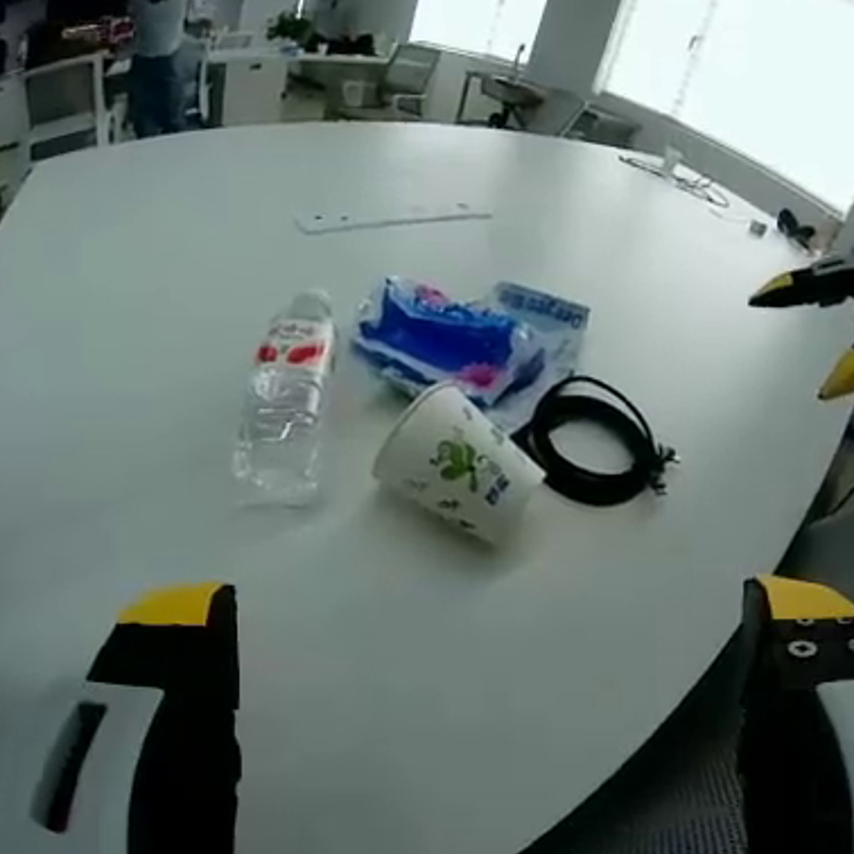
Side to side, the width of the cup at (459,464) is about 8 cm.
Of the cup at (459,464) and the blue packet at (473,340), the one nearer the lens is the cup.
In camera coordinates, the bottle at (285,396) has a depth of 25 cm.
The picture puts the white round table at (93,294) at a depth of 34 cm.
